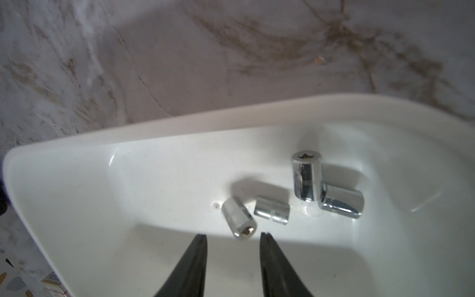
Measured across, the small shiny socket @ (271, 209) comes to 1.5 centimeters.
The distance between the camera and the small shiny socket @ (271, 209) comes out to 12.8 centimeters.
